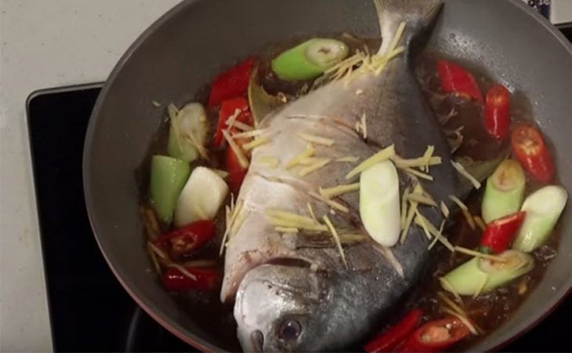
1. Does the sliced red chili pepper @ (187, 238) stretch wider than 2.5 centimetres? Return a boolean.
false
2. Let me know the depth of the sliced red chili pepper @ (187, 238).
81 centimetres
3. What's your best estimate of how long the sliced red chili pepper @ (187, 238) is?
3 centimetres
